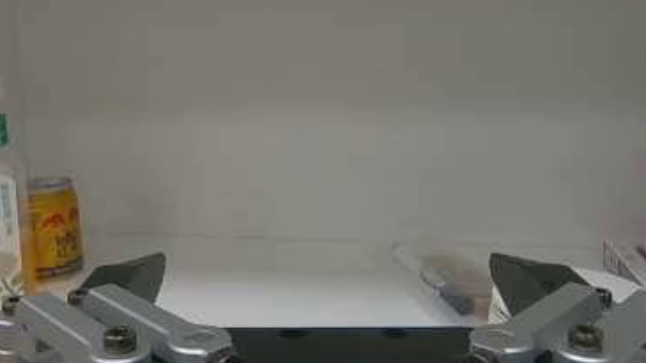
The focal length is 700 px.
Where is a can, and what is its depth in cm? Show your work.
Position in the image: (52, 199)
Edges: (50, 178), (61, 274)
Apparent size = √((61 − 50)² + (274 − 178)²) = 97 px
Physical size ≈ 9.3 cm
Distance = focal length × physical size / apparent size = 700 × 9.3 / 97 = 67.1 cm
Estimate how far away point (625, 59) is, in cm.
65.1
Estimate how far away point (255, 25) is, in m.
0.719
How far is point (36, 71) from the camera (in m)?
0.783
